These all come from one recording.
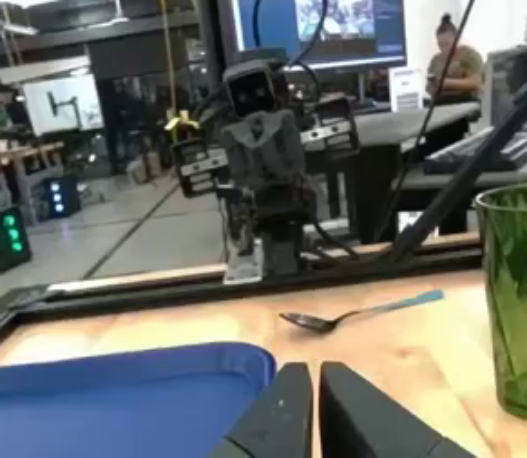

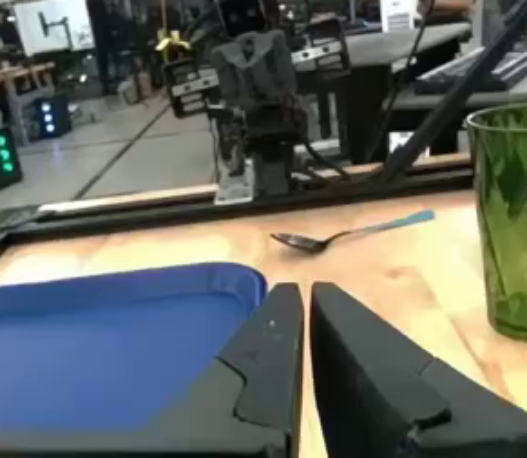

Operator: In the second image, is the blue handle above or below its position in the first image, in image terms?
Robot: above
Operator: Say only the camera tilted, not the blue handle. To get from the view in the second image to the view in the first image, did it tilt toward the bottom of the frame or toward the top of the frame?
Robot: toward the top of the frame
